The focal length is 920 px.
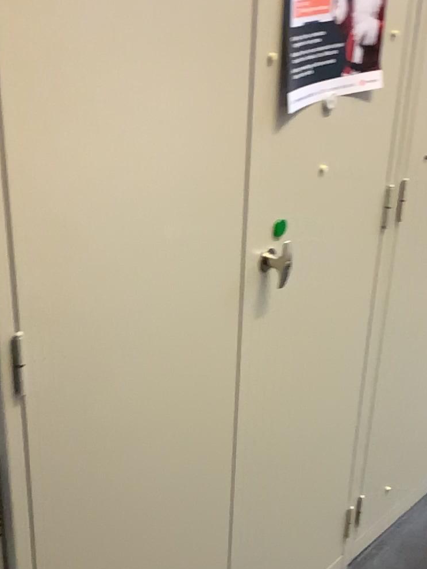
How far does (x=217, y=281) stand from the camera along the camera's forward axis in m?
1.49

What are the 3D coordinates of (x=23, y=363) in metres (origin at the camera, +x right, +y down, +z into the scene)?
(-0.25, 0.10, 1.21)

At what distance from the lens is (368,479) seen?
7.32 feet

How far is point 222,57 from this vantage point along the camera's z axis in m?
1.35

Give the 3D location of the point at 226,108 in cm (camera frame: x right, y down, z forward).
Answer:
(2, -26, 139)

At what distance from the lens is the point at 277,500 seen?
1.89 metres

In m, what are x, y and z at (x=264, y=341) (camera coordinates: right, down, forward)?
(0.09, 0.10, 1.67)

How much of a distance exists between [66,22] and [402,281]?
118 cm

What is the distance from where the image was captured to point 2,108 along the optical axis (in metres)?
1.07

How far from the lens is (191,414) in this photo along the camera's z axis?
1547 mm

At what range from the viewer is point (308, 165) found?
5.24 ft

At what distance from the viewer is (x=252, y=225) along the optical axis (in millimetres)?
1528

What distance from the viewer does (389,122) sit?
1808mm
